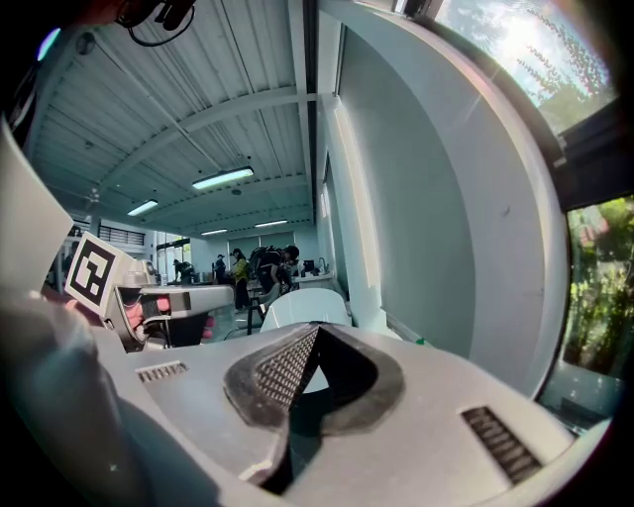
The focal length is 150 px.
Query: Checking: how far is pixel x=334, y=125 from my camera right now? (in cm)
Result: Approx. 101.0 cm
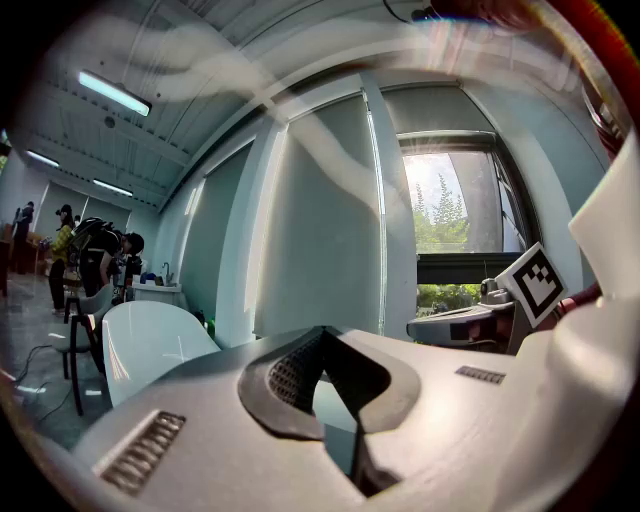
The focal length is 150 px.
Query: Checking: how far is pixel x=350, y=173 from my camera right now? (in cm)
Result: Approx. 77.8 cm
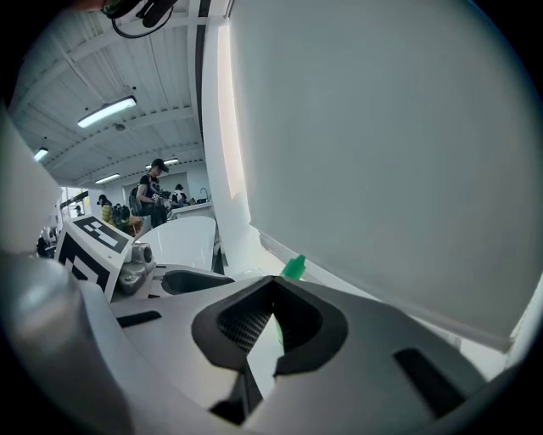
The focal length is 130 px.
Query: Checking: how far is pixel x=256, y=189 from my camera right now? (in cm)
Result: Approx. 49.0 cm
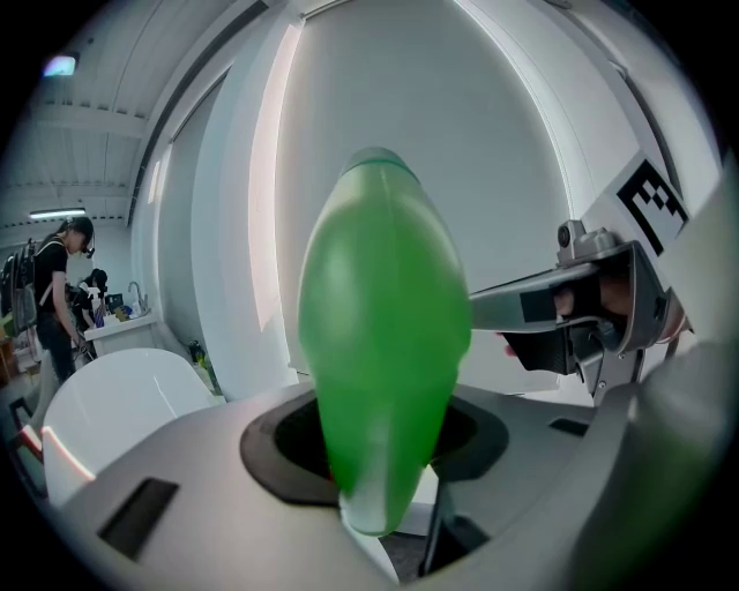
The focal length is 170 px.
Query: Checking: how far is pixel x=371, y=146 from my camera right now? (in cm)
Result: Approx. 33.4 cm
